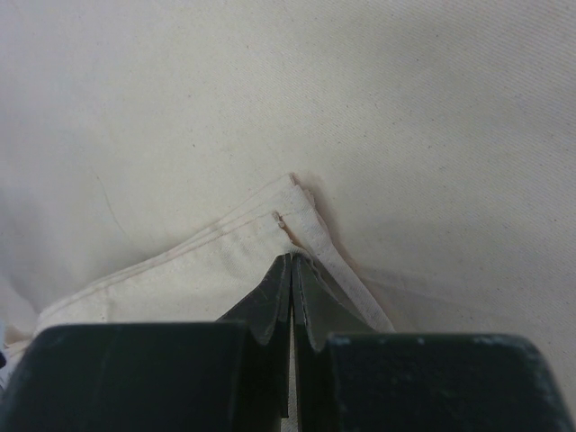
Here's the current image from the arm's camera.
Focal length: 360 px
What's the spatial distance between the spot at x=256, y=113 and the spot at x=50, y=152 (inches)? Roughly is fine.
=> 7 in
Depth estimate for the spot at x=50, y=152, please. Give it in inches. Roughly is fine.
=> 9 in
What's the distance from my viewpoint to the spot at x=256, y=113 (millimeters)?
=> 141 mm
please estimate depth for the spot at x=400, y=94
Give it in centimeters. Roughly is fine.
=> 11 cm
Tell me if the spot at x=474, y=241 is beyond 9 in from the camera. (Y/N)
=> N
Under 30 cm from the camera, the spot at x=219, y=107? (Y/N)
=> Y
